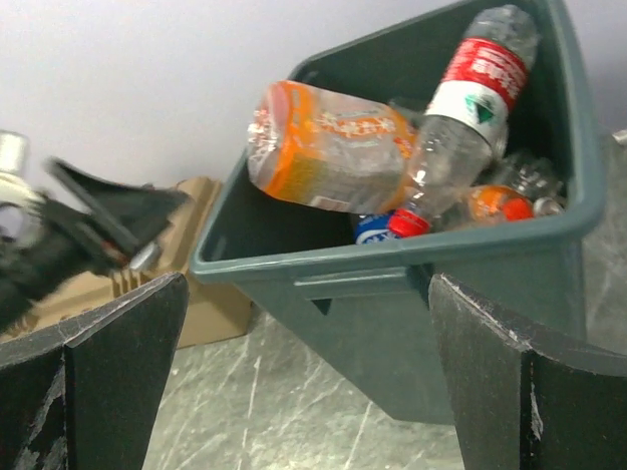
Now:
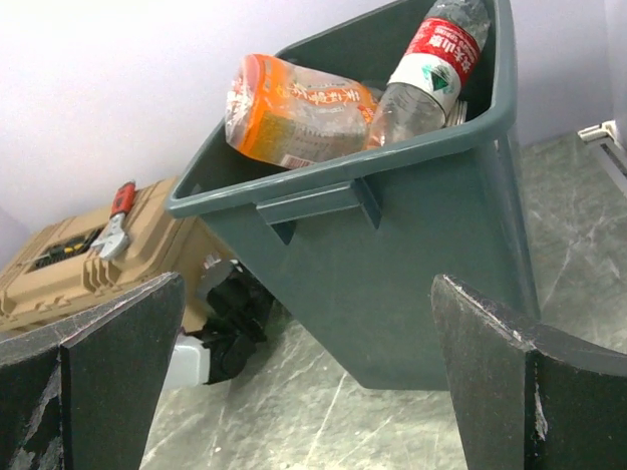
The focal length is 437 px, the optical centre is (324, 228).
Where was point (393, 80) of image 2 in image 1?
[432, 112]
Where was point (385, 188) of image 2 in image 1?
[441, 268]
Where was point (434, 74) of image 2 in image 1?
[479, 105]
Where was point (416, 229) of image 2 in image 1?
hidden
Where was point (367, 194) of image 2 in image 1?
[422, 278]
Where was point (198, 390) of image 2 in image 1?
[219, 408]
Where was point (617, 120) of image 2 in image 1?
out of view
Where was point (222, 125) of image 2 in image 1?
[244, 161]
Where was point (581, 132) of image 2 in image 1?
[616, 135]
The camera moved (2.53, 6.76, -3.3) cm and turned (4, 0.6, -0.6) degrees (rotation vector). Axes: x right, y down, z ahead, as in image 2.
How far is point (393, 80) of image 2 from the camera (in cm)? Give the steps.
Same point in image 1: (432, 112)
Lens distortion: small
Corrected for the turn = (432, 112) rotated by (-4, -0.6, 0.6) degrees = (427, 145)
Disparity in y = 145 - 80 = 65 px
Pixels from centre = 145 - 228 = -83 px
Depth = (focal length * move down - pixels from centre * move ahead) / disparity = (437 * 6.76 - (-83) * (-3.3)) / 65 = (2954.12 - 273.9) / 65 = 2680.22 / 65 = 41.2 cm
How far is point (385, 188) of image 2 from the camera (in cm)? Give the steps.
Same point in image 1: (441, 268)
Lens distortion: small
Corrected for the turn = (441, 268) rotated by (-4, -0.6, 0.6) degrees = (437, 300)
Disparity in y = 300 - 188 = 112 px
Pixels from centre = 300 - 228 = 72 px
Depth = (focal length * move down - pixels from centre * move ahead) / disparity = (437 * 6.76 - 72 * (-3.3)) / 112 = (2954.12 - (-237.6)) / 112 = 3191.72 / 112 = 28.5 cm
